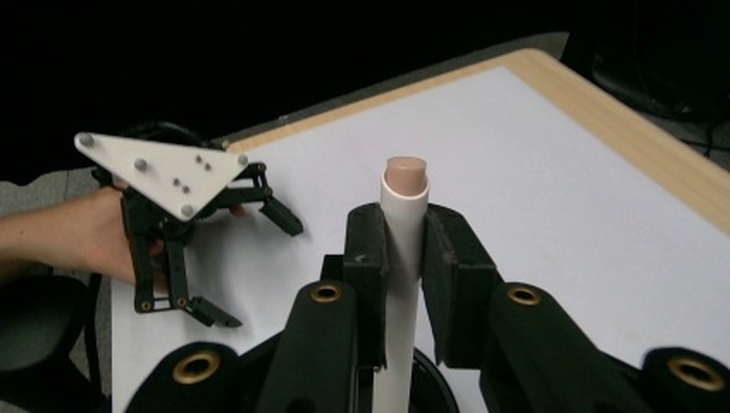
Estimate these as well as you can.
Which object lies further away from the lens, point <482, 62> or the white pen located at <402, 258>?
(A) the white pen located at <402, 258>
(B) point <482, 62>
=> B
Which object lies further away from the lens, point <173, 317> or point <352, 136>?
(A) point <352, 136>
(B) point <173, 317>
=> A
Which object lies further away from the lens, point <703, 341> or point <591, 90>?
(A) point <703, 341>
(B) point <591, 90>
=> B
Which object lies further away from the lens, point <209, 320> or point <55, 181>?
(A) point <209, 320>
(B) point <55, 181>
=> B
Please compute the straight-line distance between point <482, 62> and point <591, 90>.
(A) 8.3 centimeters
(B) 13.8 centimeters
=> B
Let me check the distance from point <703, 341> to the white pen located at <402, 258>.
(A) 7.0 centimeters
(B) 18.5 centimeters
(C) 11.4 centimeters
(D) 30.2 centimeters
=> D
Could you tell me how far apart point <173, 317> and point <55, 181> really are?
(A) 123.3 centimeters
(B) 57.2 centimeters
(C) 84.0 centimeters
=> A
What's the 3D distance point <209, 320> to point <352, 136>?
(A) 25.0 centimeters
(B) 50.4 centimeters
=> A
